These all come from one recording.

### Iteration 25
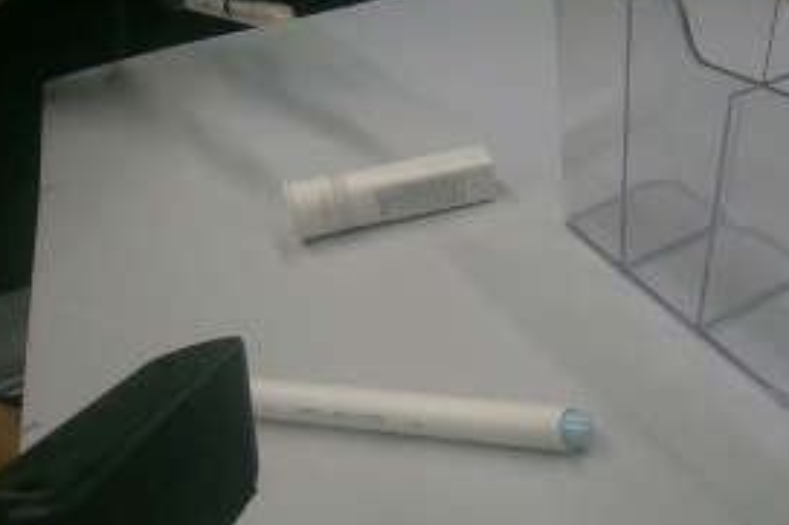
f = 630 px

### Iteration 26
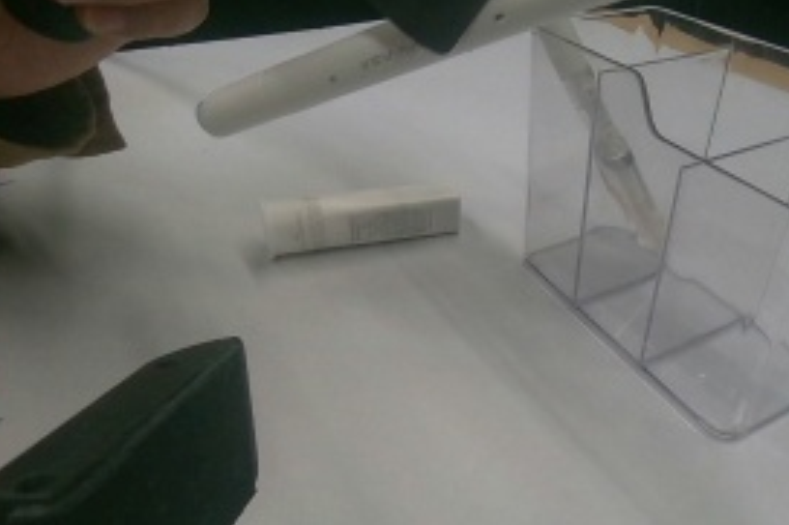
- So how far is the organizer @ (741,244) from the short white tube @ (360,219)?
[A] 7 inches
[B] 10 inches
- [A]
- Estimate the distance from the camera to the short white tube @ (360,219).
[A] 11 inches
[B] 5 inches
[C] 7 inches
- [A]

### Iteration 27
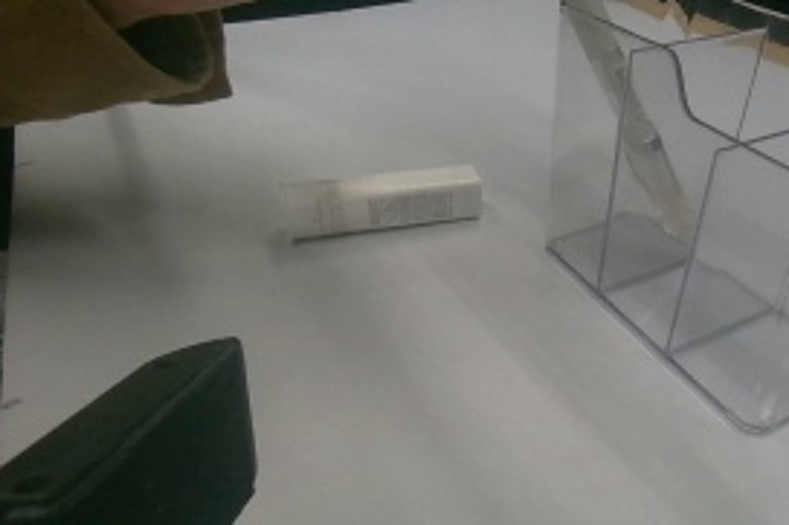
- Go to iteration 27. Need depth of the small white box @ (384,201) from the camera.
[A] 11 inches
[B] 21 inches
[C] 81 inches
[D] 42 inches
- [A]
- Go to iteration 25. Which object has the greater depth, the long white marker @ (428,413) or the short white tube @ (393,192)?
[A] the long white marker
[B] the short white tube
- [B]
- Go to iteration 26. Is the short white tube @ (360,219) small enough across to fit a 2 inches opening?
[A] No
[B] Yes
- [B]
